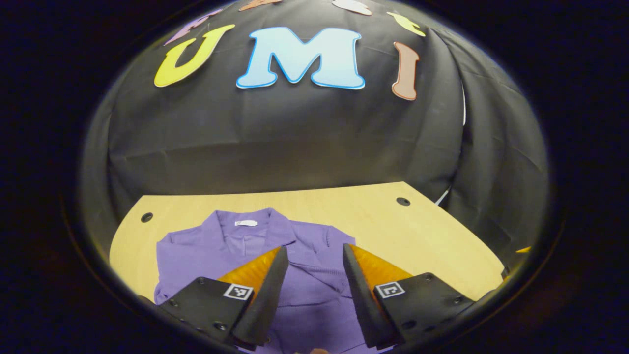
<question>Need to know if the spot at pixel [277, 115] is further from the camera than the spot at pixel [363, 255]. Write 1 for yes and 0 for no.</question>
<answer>1</answer>
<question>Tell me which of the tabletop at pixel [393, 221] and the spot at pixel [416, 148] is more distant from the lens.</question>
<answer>The spot at pixel [416, 148].</answer>
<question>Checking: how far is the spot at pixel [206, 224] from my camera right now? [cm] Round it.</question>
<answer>30 centimetres.</answer>
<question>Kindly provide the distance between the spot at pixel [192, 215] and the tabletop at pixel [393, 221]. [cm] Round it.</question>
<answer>56 centimetres.</answer>
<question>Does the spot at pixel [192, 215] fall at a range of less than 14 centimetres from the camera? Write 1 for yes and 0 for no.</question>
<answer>0</answer>
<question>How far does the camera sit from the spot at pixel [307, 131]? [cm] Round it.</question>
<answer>45 centimetres.</answer>
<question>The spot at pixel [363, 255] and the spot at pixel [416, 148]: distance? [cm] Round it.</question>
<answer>61 centimetres.</answer>
